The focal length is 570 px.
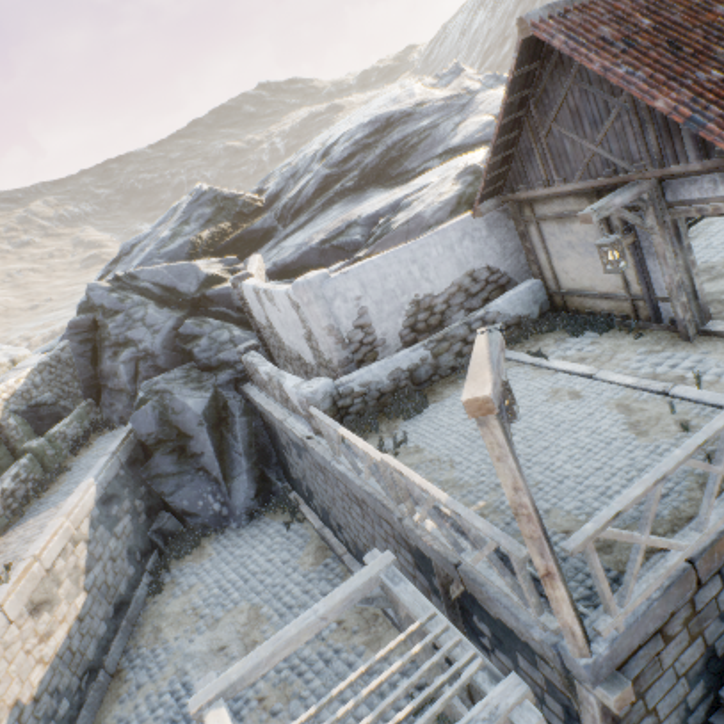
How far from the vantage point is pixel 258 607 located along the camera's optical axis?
45.3ft

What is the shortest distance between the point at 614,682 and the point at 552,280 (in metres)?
8.47

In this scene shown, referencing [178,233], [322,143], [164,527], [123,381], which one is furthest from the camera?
[322,143]

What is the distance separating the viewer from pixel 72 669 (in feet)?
42.1

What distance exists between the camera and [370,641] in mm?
11616

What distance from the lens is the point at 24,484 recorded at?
54.7 feet

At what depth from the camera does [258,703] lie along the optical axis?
1140cm

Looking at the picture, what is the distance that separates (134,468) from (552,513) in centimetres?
1400

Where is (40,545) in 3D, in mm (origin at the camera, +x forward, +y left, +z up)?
(13195, 7324, -4081)

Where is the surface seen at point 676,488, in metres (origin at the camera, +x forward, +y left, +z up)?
(7.30, -3.85, -1.50)

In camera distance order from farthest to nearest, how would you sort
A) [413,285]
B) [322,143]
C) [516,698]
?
[322,143], [413,285], [516,698]

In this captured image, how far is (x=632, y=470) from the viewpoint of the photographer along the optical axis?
787 cm

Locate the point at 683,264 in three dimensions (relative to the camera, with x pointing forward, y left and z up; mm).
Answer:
(9595, -5394, 1688)

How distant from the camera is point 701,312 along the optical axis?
9.95 metres

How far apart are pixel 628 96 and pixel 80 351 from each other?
63.9 ft

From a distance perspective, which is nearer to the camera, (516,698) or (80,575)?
(516,698)

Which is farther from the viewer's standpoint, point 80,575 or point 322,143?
point 322,143

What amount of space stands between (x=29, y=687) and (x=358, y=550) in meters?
6.90

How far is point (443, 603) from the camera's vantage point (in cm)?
889

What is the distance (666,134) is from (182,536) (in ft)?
53.3

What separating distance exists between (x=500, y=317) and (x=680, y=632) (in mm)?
7348

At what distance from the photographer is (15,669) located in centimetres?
1145
